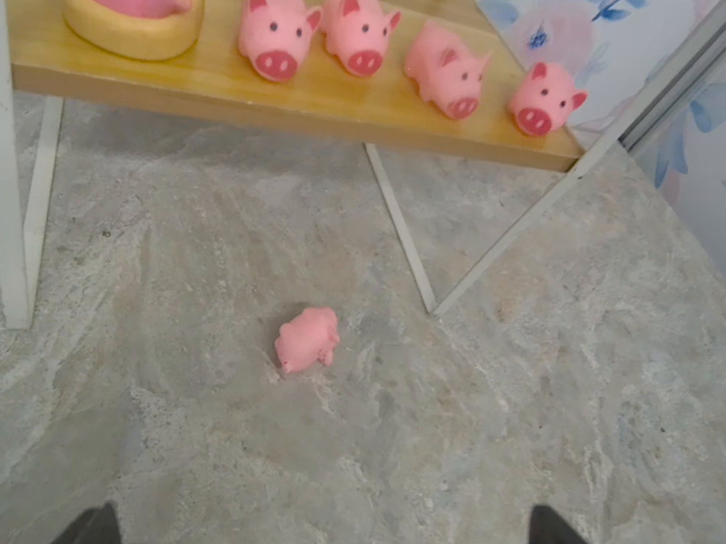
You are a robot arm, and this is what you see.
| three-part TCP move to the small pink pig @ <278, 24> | 17mm left, 70mm up, 157mm forward |
